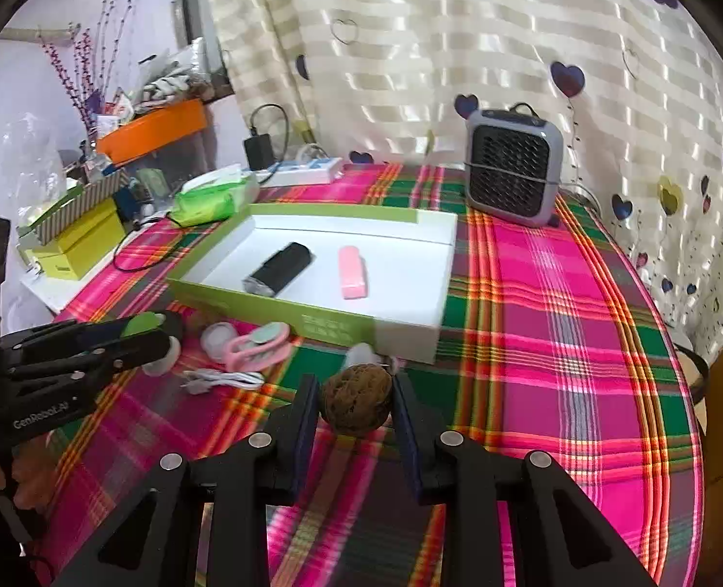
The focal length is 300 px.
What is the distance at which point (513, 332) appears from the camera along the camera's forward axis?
0.653ft

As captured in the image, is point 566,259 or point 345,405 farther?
point 566,259

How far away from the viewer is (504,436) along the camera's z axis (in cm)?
14.2

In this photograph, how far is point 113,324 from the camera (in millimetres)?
148

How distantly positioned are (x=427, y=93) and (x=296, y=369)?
47.3cm

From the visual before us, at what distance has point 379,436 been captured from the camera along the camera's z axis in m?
0.15

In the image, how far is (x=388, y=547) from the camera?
0.340ft

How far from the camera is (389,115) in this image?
1.498 ft

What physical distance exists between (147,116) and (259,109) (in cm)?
22.7

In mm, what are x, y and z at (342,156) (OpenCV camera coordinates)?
(-36, -268, 541)

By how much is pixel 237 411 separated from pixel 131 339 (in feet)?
0.27

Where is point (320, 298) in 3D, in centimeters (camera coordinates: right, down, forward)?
(-3.3, 0.4, 24.4)

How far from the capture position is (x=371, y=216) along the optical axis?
0.977ft

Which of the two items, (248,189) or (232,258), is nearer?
(232,258)

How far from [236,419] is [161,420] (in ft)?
0.21

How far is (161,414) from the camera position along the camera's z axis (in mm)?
166

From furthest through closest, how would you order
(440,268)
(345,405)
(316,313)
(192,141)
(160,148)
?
(192,141), (160,148), (440,268), (316,313), (345,405)

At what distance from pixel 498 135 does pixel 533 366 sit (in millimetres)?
249

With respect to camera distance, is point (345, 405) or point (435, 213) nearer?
point (345, 405)

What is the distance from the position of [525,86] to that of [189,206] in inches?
22.77

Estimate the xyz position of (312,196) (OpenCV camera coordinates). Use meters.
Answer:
(-0.073, -0.147, 0.430)

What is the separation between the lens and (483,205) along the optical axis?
33.4 cm

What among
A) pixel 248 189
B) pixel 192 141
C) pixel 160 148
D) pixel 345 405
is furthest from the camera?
pixel 192 141
